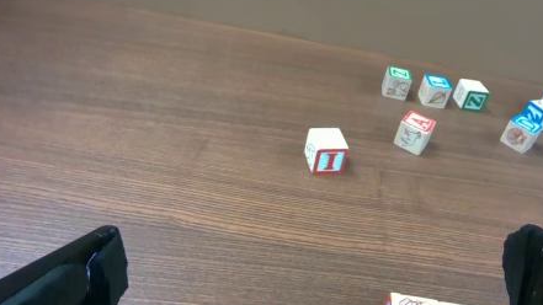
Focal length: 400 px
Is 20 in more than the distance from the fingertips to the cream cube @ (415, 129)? yes
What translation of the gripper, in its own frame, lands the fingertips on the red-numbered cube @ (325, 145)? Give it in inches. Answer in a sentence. It's 0.1 in right, 4.5 in down and 9.0 in forward in the gripper's frame.
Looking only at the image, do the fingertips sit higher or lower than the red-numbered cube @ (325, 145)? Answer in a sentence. In the image, the fingertips appear lower than the red-numbered cube @ (325, 145).
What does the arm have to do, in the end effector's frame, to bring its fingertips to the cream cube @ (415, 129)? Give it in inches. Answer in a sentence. In the end effector's own frame, reaching the cream cube @ (415, 129) takes a move of 3.7 in right, 5.1 in down and 11.2 in forward.
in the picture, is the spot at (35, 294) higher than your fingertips No.
